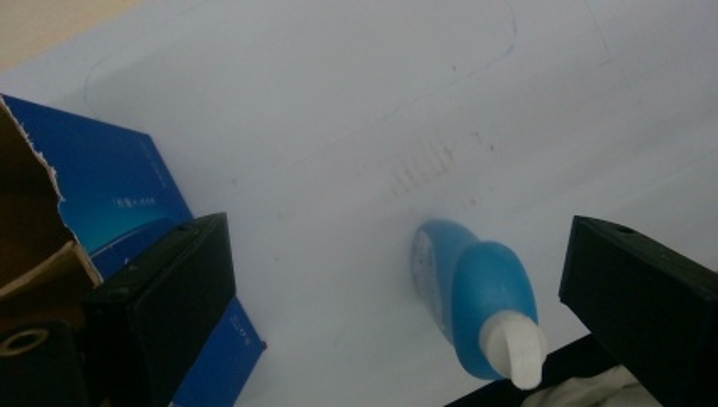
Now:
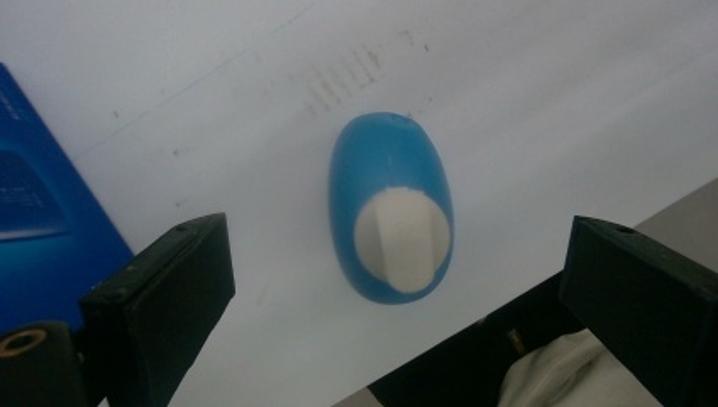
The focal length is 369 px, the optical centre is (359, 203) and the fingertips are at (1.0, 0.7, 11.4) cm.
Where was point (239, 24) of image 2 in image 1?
[341, 117]
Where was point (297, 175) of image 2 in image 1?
[376, 244]
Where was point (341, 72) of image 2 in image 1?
[421, 162]
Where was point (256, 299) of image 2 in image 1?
[332, 342]
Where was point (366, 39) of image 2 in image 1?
[444, 137]
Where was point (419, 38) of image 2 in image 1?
[486, 139]
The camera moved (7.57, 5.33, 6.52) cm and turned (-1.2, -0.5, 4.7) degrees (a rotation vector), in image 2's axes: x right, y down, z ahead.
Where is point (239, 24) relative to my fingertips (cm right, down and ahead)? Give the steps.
In image 1: (341, 117)
Lens distortion: small
Without the rotation = (341, 117) rotated by (1.2, 0.5, -4.7) degrees = (337, 111)
Parallax in x = 337 - 239 = 98 px
Pixels from centre = 337 - 359 = -22 px
Depth = (focal length * move right - pixels from centre * move ahead) / parallax = (369 * 7.57 - (-22) * 6.52) / 98 = (2793.33 - (-143.44)) / 98 = 2936.77 / 98 = 30.0 cm
Right of the camera ≈ -9.8 cm
Down from the camera ≈ -14.7 cm
Offset = (right, down, depth) - fingertips = (-9.8, -14.7, 30.0) - (1.0, 0.7, 11.4) = (-10.8, -15.4, 18.6) cm
Between the fingers? no
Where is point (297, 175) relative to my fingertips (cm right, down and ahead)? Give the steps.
In image 1: (376, 244)
Lens distortion: small
Without the rotation = (376, 244) rotated by (1.2, 0.5, -4.7) degrees = (382, 235)
Parallax in x = 382 - 297 = 85 px
Pixels from centre = 382 - 359 = 23 px
Depth = (focal length * move right - pixels from centre * move ahead) / parallax = (369 * 7.57 - 23 * 6.52) / 85 = (2793.33 - 149.96) / 85 = 2643.37 / 85 = 31.1 cm
Right of the camera = (x - centre x) * depth / focal length = (297 - 359) * 31.1 / 369 = -5.2 cm
Down from the camera = (y - centre y) * depth / focal length = (175 - 203) * 31.1 / 369 = -2.4 cm
Offset = (right, down, depth) - fingertips = (-5.2, -2.4, 31.1) - (1.0, 0.7, 11.4) = (-6.2, -3.1, 19.7) cm
Between the fingers? no
